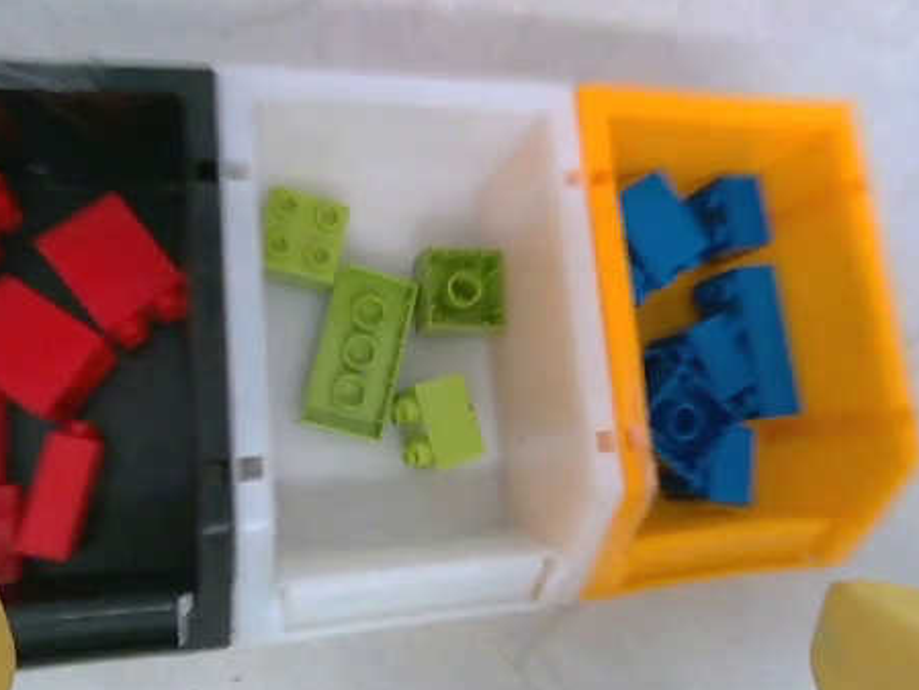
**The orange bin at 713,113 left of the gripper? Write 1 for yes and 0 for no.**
0

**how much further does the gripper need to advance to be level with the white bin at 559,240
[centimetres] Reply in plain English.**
In the pointing direction, the distance still to close between the jaws and the white bin at 559,240 is 18.8 cm.

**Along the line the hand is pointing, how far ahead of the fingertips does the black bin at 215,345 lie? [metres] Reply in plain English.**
The along-axis distance from the fingertips to the black bin at 215,345 works out to 0.138 m.

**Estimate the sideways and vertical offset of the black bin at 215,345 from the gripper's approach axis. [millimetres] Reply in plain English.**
Aligning the claw with the black bin at 215,345 in the tool frame takes 54 mm left and 35 mm down.

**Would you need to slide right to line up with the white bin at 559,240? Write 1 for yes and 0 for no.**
1

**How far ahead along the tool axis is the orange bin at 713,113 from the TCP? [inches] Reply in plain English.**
Along the tool axis, the orange bin at 713,113 sits beyond the tool tip by 9.0 in.

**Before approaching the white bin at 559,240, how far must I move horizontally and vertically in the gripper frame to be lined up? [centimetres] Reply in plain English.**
To line the gripper up with the white bin at 559,240 in its own frame, it should move 5.2 cm right and 2.1 cm down.

